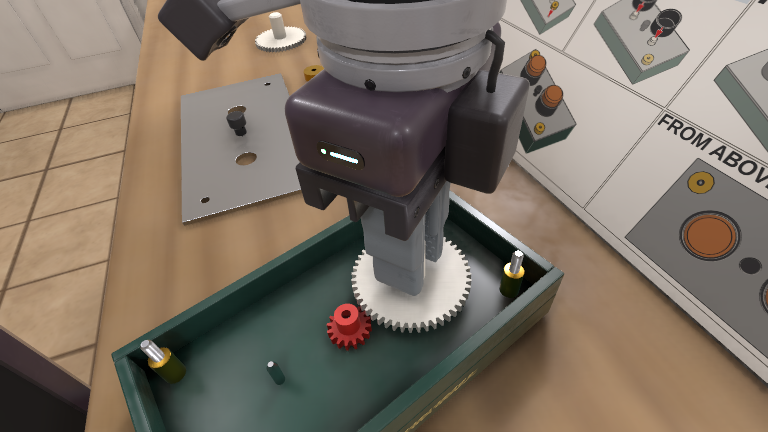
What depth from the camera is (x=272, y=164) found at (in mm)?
403

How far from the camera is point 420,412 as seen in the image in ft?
0.714

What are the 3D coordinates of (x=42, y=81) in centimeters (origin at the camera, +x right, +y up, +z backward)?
(-180.3, 71.0, -219.5)

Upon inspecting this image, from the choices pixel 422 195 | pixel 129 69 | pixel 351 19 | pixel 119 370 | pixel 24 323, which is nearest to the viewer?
pixel 351 19

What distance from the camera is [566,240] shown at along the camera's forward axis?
1.053 feet

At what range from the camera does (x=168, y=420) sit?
0.222m

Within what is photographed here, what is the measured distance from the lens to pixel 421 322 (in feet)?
0.776

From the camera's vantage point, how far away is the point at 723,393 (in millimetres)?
237

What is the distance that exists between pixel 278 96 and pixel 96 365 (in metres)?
0.330

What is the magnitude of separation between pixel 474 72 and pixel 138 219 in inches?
13.47

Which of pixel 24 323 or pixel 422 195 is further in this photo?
pixel 24 323

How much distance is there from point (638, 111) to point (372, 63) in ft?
0.818

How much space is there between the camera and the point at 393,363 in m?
0.236

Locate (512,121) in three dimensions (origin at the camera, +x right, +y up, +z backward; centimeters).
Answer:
(4.6, 3.3, -14.7)

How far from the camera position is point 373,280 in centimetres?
25.8

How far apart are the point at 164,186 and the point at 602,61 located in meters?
0.398

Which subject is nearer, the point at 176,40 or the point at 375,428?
the point at 375,428

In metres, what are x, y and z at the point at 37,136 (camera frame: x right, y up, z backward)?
(-1.711, 0.393, -2.053)

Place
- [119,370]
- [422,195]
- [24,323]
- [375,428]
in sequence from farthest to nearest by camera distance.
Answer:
[24,323] → [119,370] → [375,428] → [422,195]

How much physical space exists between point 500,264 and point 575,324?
0.062 metres

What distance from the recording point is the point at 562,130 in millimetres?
345

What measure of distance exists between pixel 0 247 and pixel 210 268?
1768mm

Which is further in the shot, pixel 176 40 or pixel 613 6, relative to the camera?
pixel 176 40
